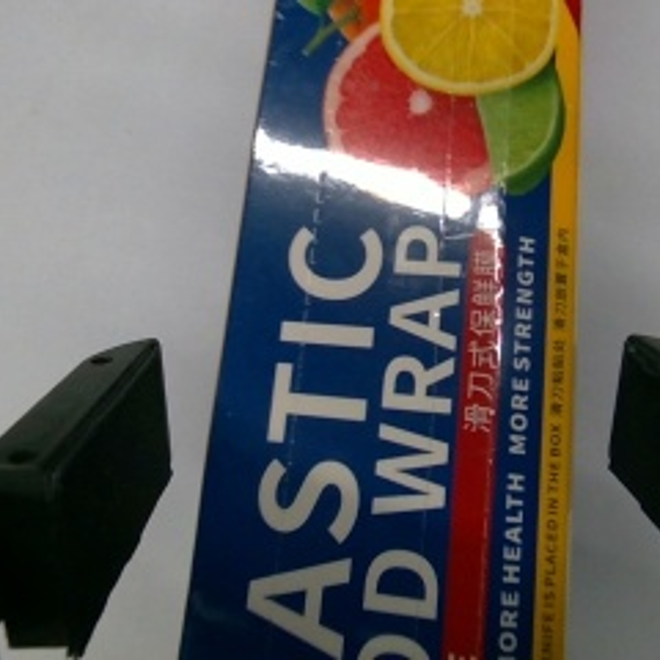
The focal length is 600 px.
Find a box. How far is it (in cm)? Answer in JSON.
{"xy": [386, 501], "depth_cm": 8.4}
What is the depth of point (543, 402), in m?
0.09
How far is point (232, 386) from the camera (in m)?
0.09
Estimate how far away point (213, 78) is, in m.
0.17
